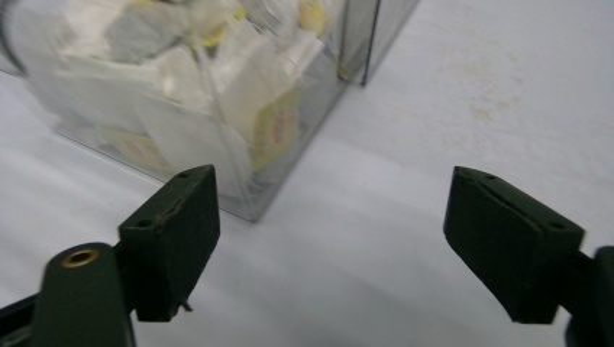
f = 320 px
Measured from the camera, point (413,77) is 21.0 cm away.
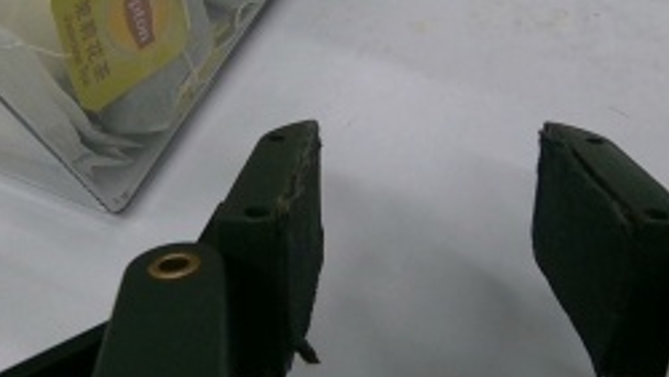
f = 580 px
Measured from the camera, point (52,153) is 11.1 cm away.
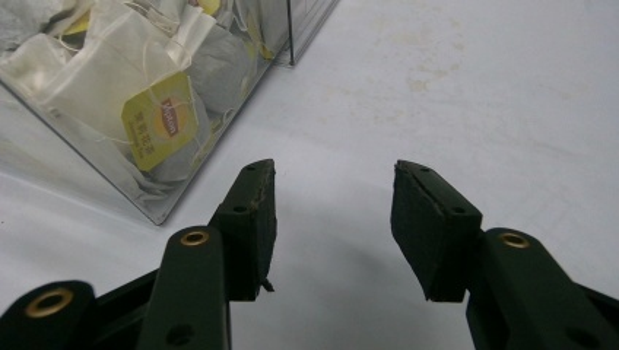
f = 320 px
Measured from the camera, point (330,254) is 12.2 cm away.
